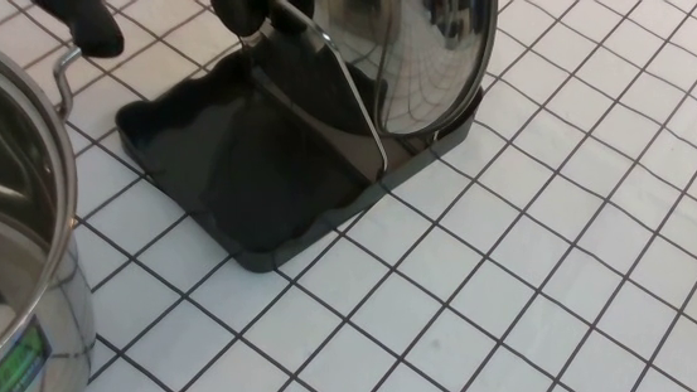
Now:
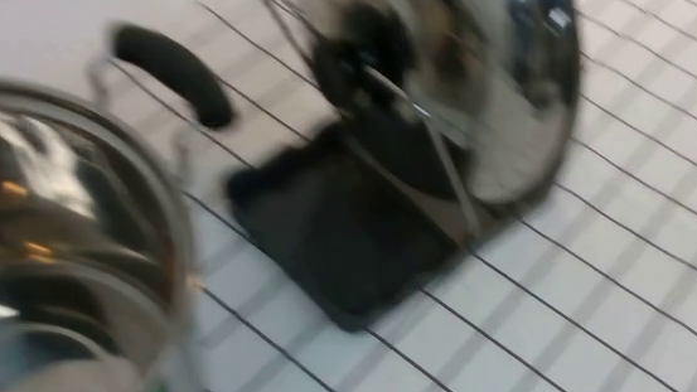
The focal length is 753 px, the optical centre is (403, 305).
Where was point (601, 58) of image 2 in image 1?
out of view
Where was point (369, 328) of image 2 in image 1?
[277, 268]
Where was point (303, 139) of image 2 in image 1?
[202, 69]
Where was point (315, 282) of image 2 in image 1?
[217, 220]
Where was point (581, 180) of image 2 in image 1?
[497, 115]
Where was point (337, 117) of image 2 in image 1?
[238, 46]
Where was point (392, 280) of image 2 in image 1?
[300, 217]
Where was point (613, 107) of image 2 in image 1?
[530, 40]
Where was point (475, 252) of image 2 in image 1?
[390, 190]
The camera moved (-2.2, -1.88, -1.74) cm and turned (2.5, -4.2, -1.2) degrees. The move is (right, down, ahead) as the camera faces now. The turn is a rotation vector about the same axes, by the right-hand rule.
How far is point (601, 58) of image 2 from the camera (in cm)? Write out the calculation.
In image 1: out of view, so can't triangulate
Depth ≈ 66.0 cm
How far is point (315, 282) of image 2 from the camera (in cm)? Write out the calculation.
In image 1: (217, 220)
Lens distortion: small
Corrected for the turn = (217, 220) rotated by (-2.5, 4.2, 1.2) degrees = (277, 251)
Disparity in x = 277 - 315 = -38 px
Pixels from centre = 277 - 403 = -126 px
Depth = (focal length · move right - pixels from centre · move ahead) / disparity = (753 · (-2.2) - (-126) · (-1.74)) / (-38) = (-1656.6 - 219.24) / (-38) = -1875.84 / (-38) = 49.4 cm
